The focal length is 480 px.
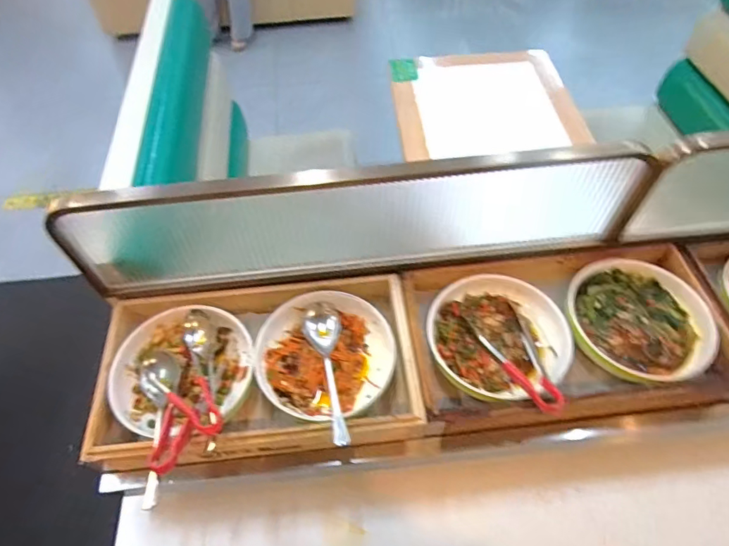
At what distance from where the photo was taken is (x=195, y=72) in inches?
58.80

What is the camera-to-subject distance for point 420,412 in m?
0.782

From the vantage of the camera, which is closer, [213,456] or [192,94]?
[213,456]

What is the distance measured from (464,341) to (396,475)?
28.1 cm

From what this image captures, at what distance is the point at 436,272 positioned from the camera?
94.6cm

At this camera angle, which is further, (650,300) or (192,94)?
(192,94)

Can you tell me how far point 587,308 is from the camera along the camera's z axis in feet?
3.043

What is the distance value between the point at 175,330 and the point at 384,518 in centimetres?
52.7

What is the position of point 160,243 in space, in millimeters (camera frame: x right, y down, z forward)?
(-412, -59, 955)

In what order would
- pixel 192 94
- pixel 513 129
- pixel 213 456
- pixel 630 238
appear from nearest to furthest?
pixel 213 456
pixel 630 238
pixel 192 94
pixel 513 129

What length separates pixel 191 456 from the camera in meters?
0.784

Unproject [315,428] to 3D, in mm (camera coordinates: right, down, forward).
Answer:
(-82, 263, 805)

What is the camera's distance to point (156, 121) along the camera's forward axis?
116.0cm

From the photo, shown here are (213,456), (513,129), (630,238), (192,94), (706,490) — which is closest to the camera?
(213,456)

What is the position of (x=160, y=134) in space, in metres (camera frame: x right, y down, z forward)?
(-0.498, -0.340, 1.153)

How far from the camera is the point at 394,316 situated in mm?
888

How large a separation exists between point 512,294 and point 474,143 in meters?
0.803

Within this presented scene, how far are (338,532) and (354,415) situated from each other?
0.245 meters

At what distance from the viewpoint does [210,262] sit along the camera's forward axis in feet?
3.455

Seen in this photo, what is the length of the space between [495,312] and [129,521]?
791mm

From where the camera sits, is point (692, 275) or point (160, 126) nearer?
point (692, 275)

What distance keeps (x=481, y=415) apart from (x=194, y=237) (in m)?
0.669

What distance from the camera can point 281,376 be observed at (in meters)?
0.874
